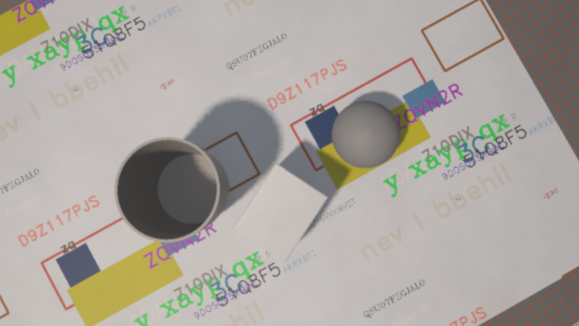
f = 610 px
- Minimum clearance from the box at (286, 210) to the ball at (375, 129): 0.034 m
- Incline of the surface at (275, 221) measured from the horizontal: 0 deg
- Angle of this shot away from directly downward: 2 deg
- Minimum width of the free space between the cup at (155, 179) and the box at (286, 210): 0.015 m
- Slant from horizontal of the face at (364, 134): 10 deg
